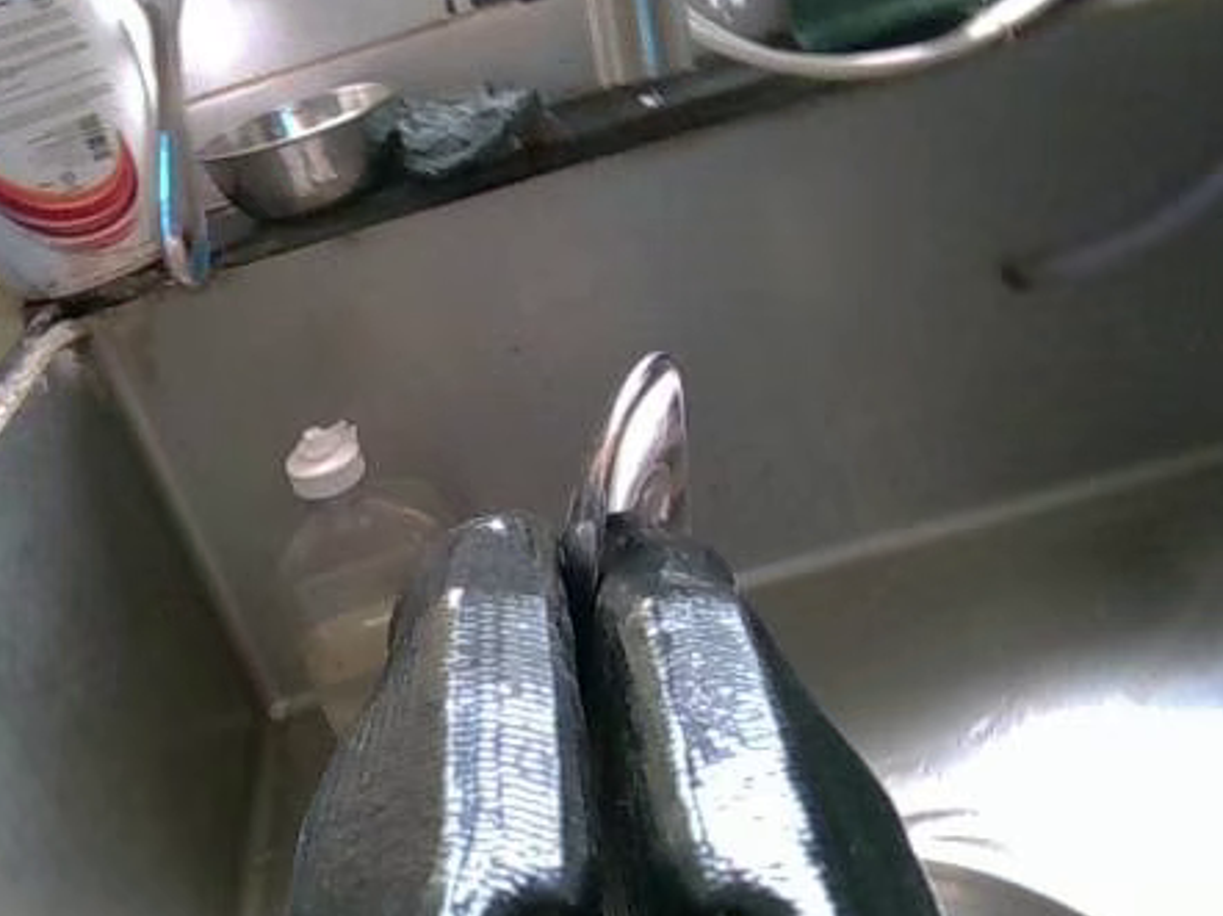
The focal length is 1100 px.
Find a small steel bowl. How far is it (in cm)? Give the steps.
Pixel: (294, 159)
Endpoints: (220, 184), (391, 127)
Size in the image = sqrt((391 - 220)**2 + (184 - 127)**2) = 180 px
Actual size ~ 7.1 cm
Depth = focal length * actual size / size in the image = 1100 * 7.1 / 180 = 43.4 cm
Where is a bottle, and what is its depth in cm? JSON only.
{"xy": [12, 76], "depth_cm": 40.3}
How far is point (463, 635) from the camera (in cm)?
7.0
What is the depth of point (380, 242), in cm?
43.7
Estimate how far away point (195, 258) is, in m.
0.437
